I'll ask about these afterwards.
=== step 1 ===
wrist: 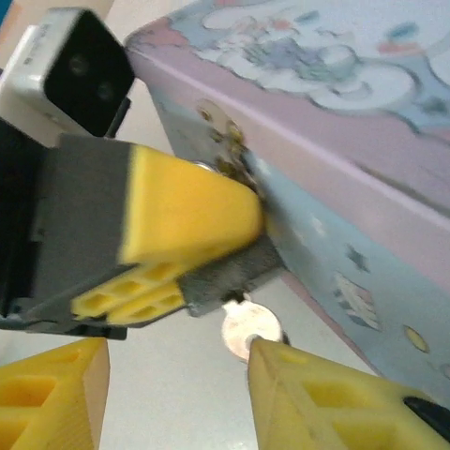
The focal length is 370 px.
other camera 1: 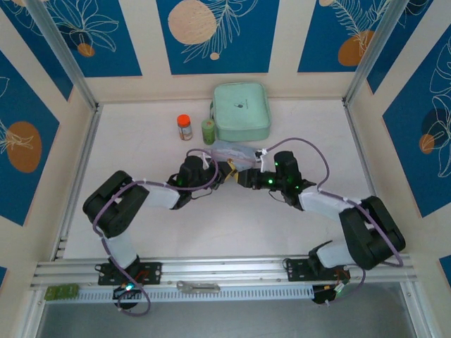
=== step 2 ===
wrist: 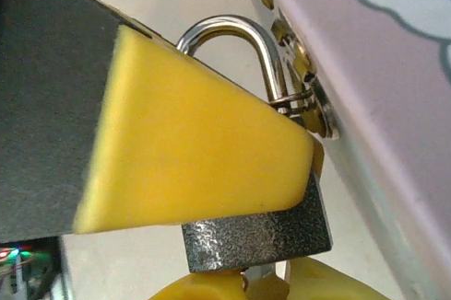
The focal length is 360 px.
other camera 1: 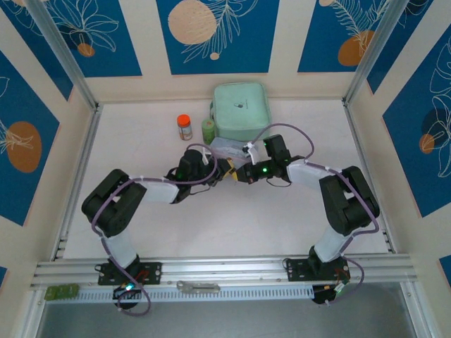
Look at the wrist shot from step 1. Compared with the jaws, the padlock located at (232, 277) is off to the right.
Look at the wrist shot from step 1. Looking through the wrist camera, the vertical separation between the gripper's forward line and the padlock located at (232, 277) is 1.0 cm up.
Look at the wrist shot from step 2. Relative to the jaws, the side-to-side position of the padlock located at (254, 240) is 0.4 cm to the left.
